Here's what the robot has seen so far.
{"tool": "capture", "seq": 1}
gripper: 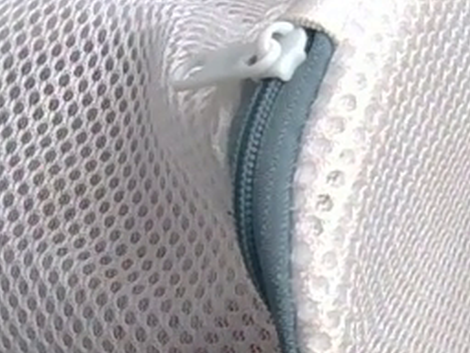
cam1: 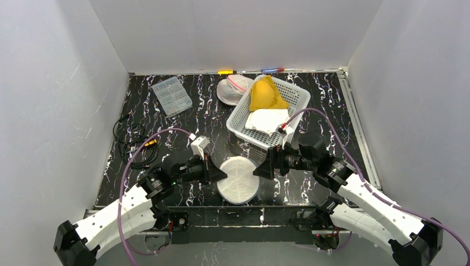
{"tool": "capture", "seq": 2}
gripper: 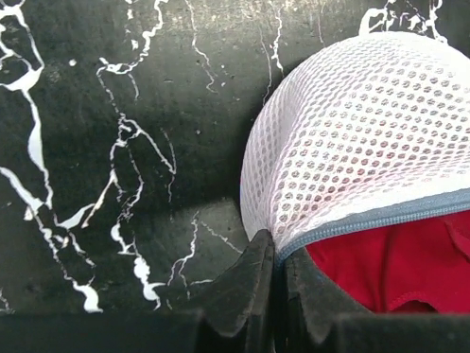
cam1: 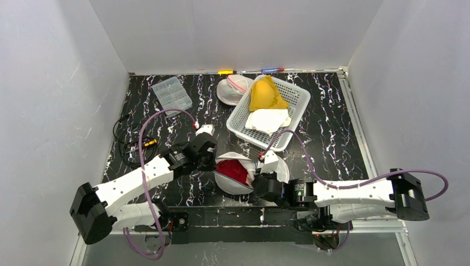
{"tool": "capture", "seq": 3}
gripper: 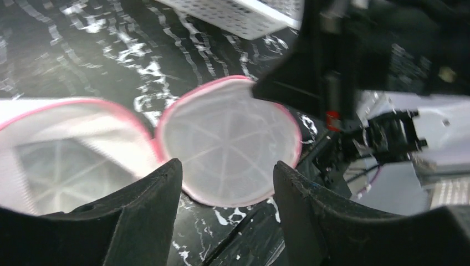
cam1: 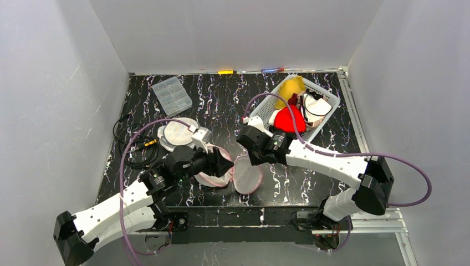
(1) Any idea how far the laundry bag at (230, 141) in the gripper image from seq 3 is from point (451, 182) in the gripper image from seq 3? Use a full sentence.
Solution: distance from the laundry bag at (230, 141) in the gripper image from seq 3 to point (451, 182) in the gripper image from seq 3 is roughly 763 millimetres
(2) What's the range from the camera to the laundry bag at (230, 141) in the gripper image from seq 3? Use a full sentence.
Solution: The photo places the laundry bag at (230, 141) in the gripper image from seq 3 at a depth of 266 millimetres.
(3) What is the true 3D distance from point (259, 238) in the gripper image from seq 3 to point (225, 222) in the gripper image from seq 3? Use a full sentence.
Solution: From point (259, 238) in the gripper image from seq 3 to point (225, 222) in the gripper image from seq 3 it is 63 millimetres.
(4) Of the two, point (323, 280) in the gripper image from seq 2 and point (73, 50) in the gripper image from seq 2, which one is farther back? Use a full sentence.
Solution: Comparing point (73, 50) in the gripper image from seq 2 and point (323, 280) in the gripper image from seq 2, the more distant object is point (73, 50) in the gripper image from seq 2.
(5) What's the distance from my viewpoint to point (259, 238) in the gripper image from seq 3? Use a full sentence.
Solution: In camera coordinates, point (259, 238) in the gripper image from seq 3 has a depth of 348 millimetres.
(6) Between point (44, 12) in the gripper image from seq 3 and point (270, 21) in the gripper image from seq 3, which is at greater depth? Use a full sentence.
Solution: Ranking point (44, 12) in the gripper image from seq 3 and point (270, 21) in the gripper image from seq 3 by depth, the farther comes out as point (270, 21) in the gripper image from seq 3.
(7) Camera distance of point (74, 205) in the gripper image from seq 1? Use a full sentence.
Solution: The distance from the camera to point (74, 205) in the gripper image from seq 1 is 164 millimetres.
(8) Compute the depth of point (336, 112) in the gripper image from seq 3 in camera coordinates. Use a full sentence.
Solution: Judging by eye, point (336, 112) in the gripper image from seq 3 is 169 millimetres from the camera.
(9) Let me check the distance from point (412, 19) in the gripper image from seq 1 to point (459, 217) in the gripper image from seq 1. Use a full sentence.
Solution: The distance from point (412, 19) in the gripper image from seq 1 to point (459, 217) in the gripper image from seq 1 is 55 millimetres.
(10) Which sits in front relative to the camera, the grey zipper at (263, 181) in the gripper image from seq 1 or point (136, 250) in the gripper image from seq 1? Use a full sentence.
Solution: Of the two, the grey zipper at (263, 181) in the gripper image from seq 1 and point (136, 250) in the gripper image from seq 1, the one nearest the camera is the grey zipper at (263, 181) in the gripper image from seq 1.
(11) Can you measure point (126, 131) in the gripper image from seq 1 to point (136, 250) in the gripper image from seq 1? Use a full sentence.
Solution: Taking depth into account, point (126, 131) in the gripper image from seq 1 and point (136, 250) in the gripper image from seq 1 are 24 millimetres apart.
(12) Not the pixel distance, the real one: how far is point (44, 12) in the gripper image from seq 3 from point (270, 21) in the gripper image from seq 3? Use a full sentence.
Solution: A string stretched from point (44, 12) in the gripper image from seq 3 to point (270, 21) in the gripper image from seq 3 would measure 279 millimetres.
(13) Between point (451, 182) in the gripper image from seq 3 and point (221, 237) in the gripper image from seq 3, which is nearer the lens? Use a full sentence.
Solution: Between point (221, 237) in the gripper image from seq 3 and point (451, 182) in the gripper image from seq 3, the lens is nearest to point (221, 237) in the gripper image from seq 3.
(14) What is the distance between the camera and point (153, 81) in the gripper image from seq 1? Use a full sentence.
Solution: Point (153, 81) in the gripper image from seq 1 is at a depth of 157 millimetres.
